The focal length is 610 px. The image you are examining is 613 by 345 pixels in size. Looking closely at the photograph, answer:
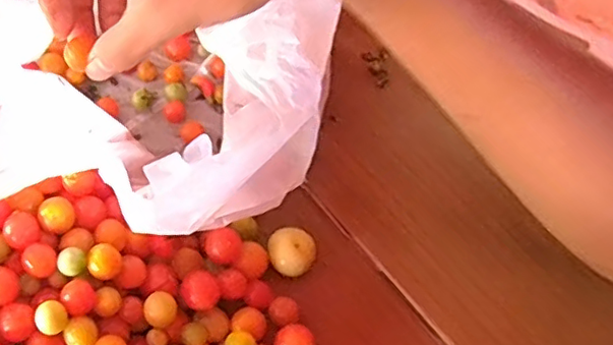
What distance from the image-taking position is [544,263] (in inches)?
15.18

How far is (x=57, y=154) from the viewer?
25.5 centimetres

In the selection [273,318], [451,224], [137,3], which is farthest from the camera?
[451,224]

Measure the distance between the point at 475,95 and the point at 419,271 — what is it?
12.1cm

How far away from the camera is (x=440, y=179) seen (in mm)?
399

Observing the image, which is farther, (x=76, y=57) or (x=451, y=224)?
(x=451, y=224)

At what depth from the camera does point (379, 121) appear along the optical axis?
1.356ft

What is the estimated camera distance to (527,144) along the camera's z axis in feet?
0.993

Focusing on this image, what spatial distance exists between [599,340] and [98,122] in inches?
11.56

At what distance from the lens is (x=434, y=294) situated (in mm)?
366

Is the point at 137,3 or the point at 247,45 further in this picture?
the point at 247,45

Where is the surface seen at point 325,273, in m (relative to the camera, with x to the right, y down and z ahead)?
(0.008, 0.059, 0.363)

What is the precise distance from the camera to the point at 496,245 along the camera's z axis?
0.385 meters

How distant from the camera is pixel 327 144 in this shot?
1.337 ft

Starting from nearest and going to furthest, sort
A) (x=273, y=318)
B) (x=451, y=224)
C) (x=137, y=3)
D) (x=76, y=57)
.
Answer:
(x=137, y=3) < (x=76, y=57) < (x=273, y=318) < (x=451, y=224)

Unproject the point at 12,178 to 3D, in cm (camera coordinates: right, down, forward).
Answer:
(-12.1, 0.2, 23.1)

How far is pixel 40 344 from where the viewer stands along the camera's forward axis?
0.274 meters

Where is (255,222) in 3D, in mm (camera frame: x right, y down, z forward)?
(-32, 29, 361)

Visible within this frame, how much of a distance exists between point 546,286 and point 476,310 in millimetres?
43

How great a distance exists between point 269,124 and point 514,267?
0.164 metres

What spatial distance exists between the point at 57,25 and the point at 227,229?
0.140 meters

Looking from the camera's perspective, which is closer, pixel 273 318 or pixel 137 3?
pixel 137 3

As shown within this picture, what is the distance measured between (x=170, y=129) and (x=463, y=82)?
187 millimetres
